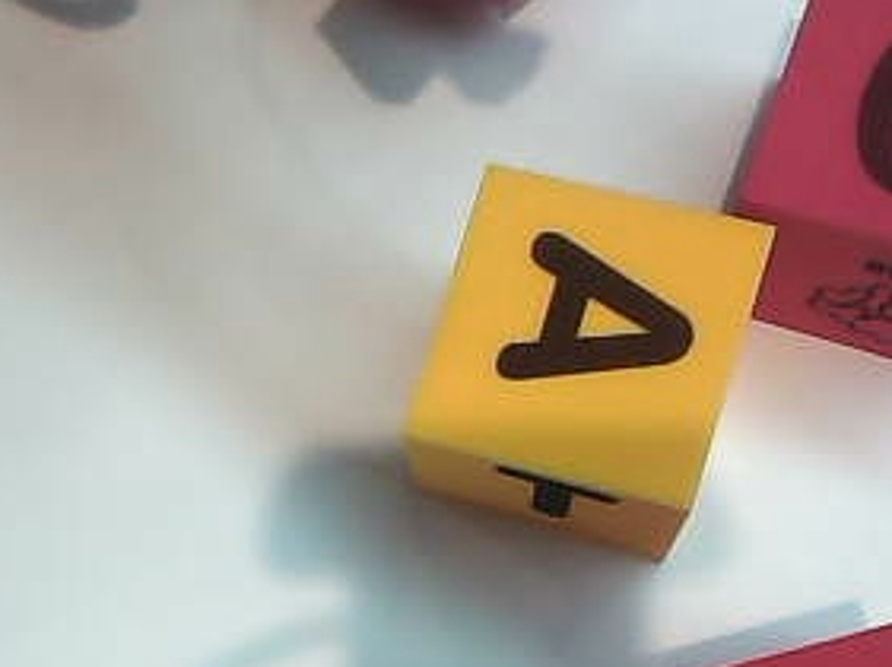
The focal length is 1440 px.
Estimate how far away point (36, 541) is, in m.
0.304
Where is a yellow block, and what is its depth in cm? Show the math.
Location: (598, 303)
Opposite edges: (533, 517), (630, 198)
Size in pixels = sqrt((630 - 533)^2 + (517 - 198)^2) = 333 px
Actual size ≈ 5.9 cm
Distance from the camera = focal length * actual size / size in pixels = 1440 * 5.9 / 333 = 25.5 cm
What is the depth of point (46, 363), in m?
0.310
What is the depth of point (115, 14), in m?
0.322
